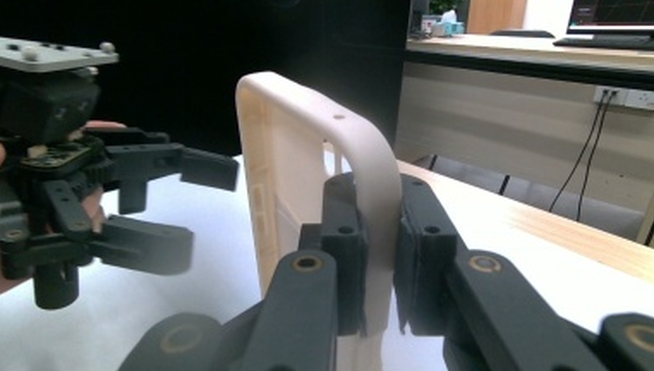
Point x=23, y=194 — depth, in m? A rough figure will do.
It's roughly 0.19 m from the lens.

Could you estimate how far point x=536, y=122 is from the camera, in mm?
About 1341 mm.

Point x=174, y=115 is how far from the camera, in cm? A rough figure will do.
Around 135 cm.

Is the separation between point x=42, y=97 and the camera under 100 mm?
no

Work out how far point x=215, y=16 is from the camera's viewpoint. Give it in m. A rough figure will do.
The camera is 1.33 m from point x=215, y=16.

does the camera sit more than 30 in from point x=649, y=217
yes

